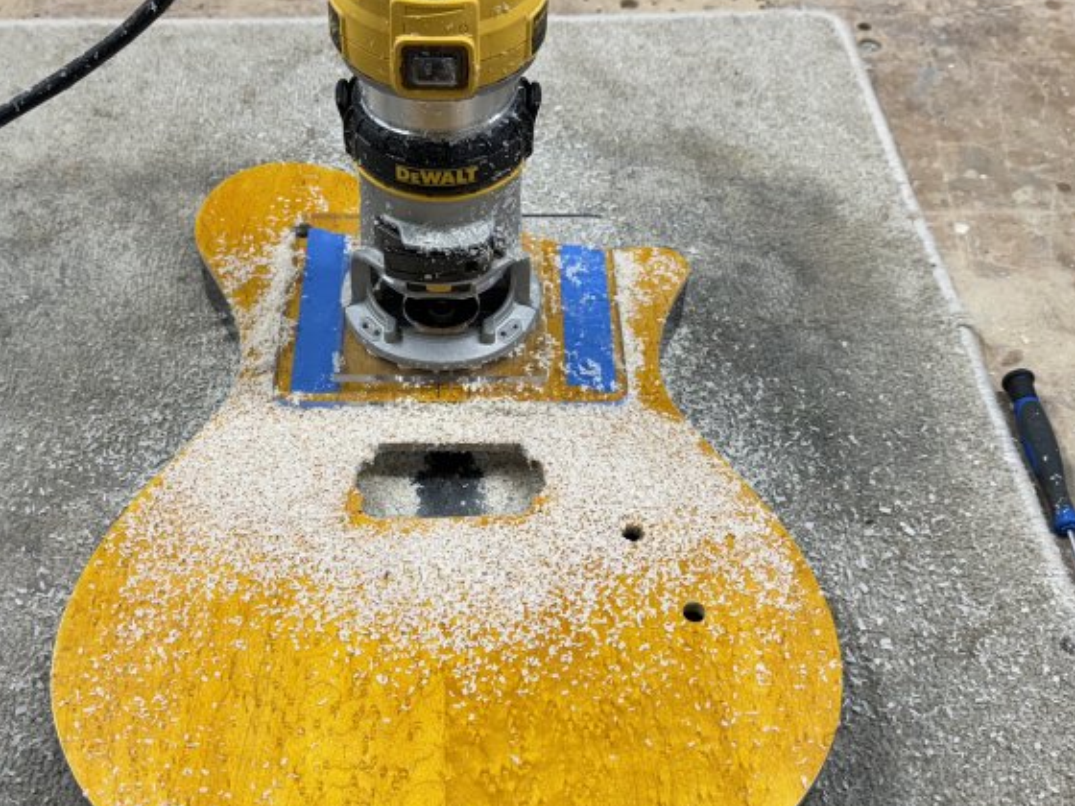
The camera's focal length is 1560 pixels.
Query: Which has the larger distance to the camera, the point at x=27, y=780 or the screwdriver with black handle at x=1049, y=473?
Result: the screwdriver with black handle at x=1049, y=473
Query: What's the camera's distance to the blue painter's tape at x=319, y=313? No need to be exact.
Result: roughly 74 centimeters
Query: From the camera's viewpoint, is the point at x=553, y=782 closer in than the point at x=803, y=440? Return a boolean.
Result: true
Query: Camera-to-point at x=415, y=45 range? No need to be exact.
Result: roughly 60 centimeters
